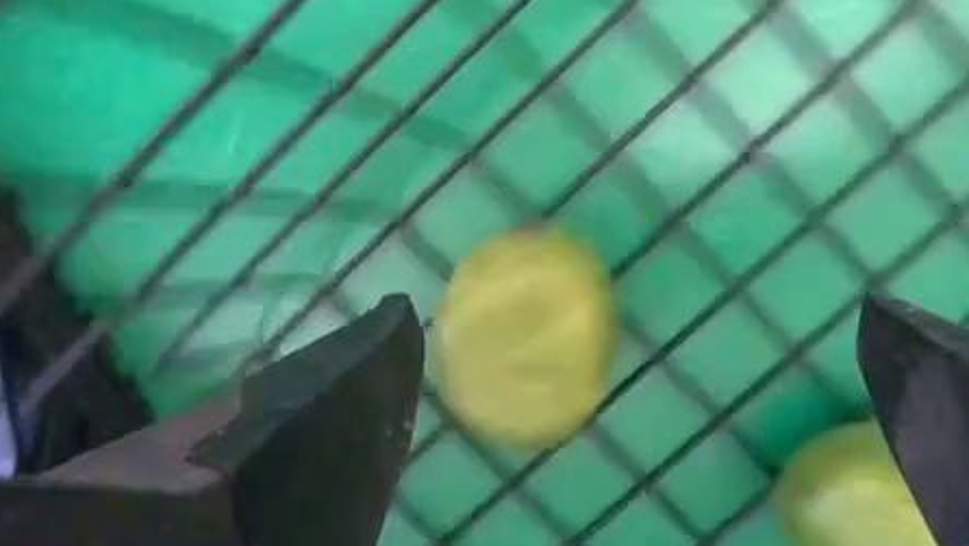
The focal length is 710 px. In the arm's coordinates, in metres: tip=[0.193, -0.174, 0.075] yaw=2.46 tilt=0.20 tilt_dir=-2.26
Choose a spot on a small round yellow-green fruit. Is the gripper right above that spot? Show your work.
Small round yellow-green fruit: at (524, 316)
Going straight down, the gripper lands at: (619, 222)
Offset right in the image: about -0.023 m
Offset up in the image: about -0.012 m
Image right, in the arm's axes = (cos(yaw), sin(yaw)) = (cos(2.46), sin(2.46)) = (-0.777, 0.630)
Image up, in the arm's axes = (-sin(yaw), cos(yaw)) = (-0.630, -0.777)
Move = offset right * image right + offset up * image up = -0.023 * (-0.777, 0.630) + (-0.012) * (-0.630, -0.777) = (0.025, -0.005) m
Target = tip + move = (0.193, -0.174) + (0.025, -0.005) = (0.218, -0.179) m
Length of the move = sqrt(0.025^2 + (-0.005)^2) = 0.025 m
Lined up (within 0.02 m)? 0.025 >= 0.02, so no
